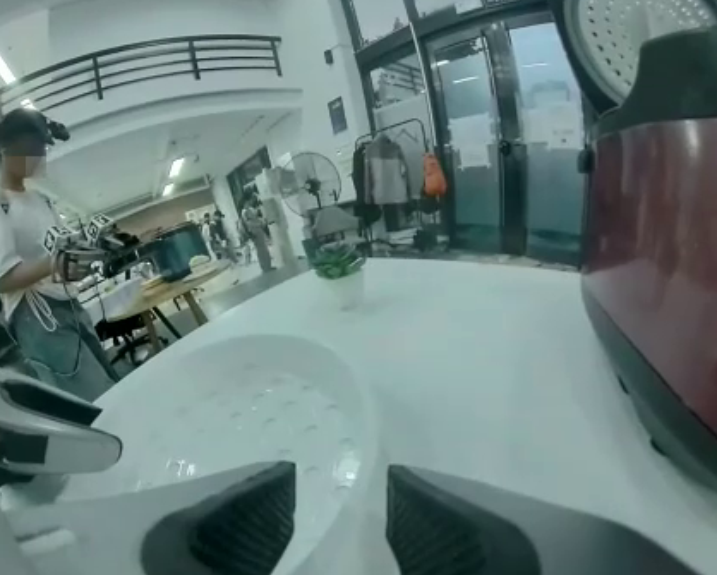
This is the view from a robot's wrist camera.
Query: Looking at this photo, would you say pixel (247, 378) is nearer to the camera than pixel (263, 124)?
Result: yes
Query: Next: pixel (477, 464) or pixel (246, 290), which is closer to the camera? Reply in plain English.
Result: Pixel (477, 464) is closer to the camera.
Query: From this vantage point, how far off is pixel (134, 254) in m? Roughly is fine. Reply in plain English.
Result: Maybe 0.8 metres.
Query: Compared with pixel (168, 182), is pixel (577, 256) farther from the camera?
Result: no
